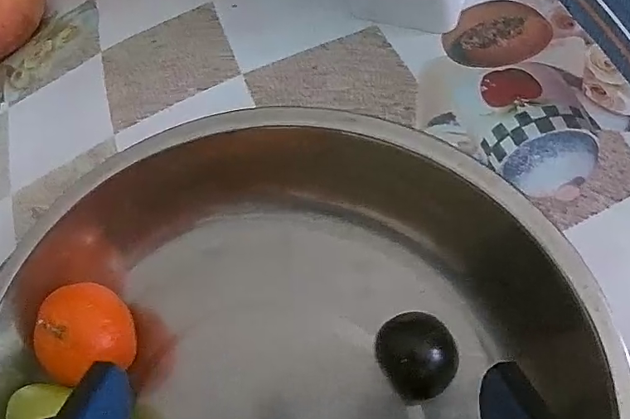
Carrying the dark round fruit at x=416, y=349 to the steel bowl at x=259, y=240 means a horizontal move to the left in the frame.
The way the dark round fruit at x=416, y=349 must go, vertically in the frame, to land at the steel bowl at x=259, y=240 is up.
